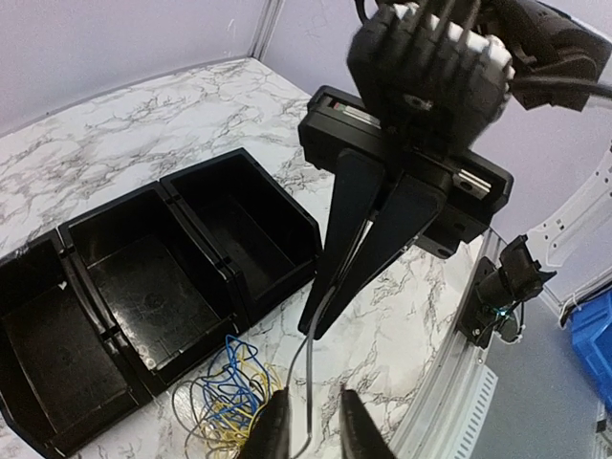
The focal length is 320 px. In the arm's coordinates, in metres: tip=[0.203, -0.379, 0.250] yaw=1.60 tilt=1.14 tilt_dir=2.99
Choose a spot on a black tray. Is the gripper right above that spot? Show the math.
Black tray: pixel (255, 227)
Spot straight below the gripper: (227, 433)
Error right in the picture ≈ 0.008 m
Error up in the picture ≈ 0.257 m
Picture right, in the arm's axes = (cos(yaw), sin(yaw)) = (cos(1.60), sin(1.60)) = (-0.029, 1.000)
Picture up, in the arm's axes = (-sin(yaw), cos(yaw)) = (-1.000, -0.029)
Move = error right × picture right + error up × picture up = 0.008 × (-0.029, 1.000) + 0.257 × (-1.000, -0.029) = (-0.257, 0.001) m
Target = tip + move = (0.203, -0.379) + (-0.257, 0.001) = (-0.054, -0.378) m
Distance to move = √((-0.257)² + 0.001²) = 0.257 m
Lined up (within 0.02 m)? 0.257 ≥ 0.02, so no
